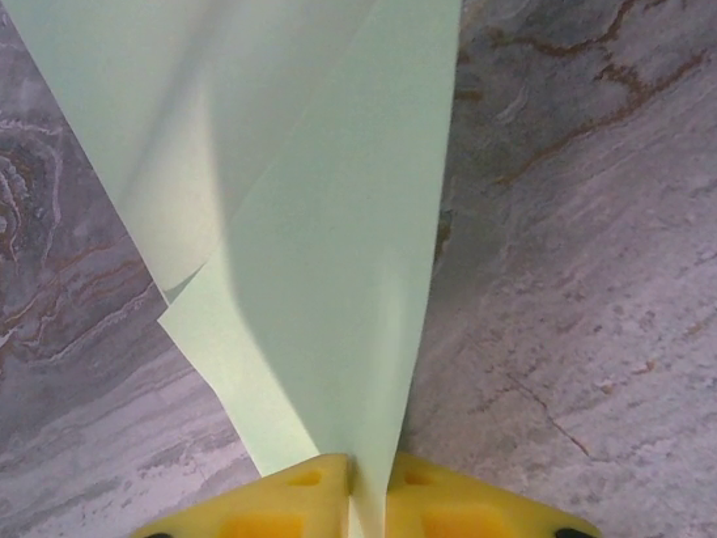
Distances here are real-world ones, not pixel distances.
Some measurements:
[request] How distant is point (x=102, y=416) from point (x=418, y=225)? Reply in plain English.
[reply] distance from point (x=418, y=225) to point (x=102, y=416) is roughly 9.0 centimetres
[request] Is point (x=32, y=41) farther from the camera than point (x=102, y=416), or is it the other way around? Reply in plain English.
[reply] Measured from the camera, the farther of point (x=32, y=41) and point (x=102, y=416) is point (x=32, y=41).
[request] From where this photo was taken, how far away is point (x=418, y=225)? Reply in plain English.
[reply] The depth of point (x=418, y=225) is 11.1 centimetres.
